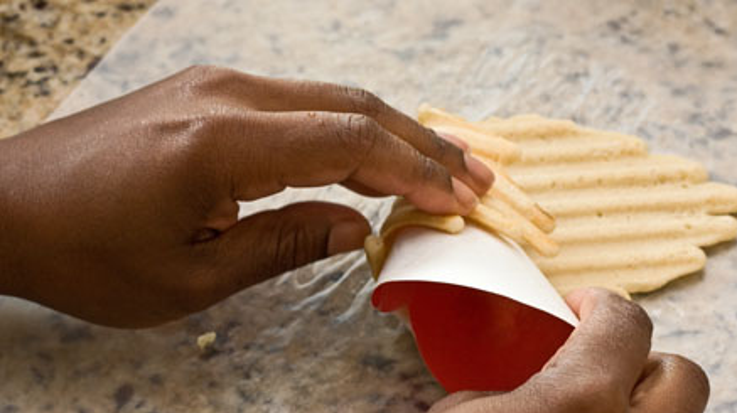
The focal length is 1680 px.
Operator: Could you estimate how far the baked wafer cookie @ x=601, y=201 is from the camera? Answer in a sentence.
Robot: Relative to the camera, the baked wafer cookie @ x=601, y=201 sits at a depth of 572 millimetres.
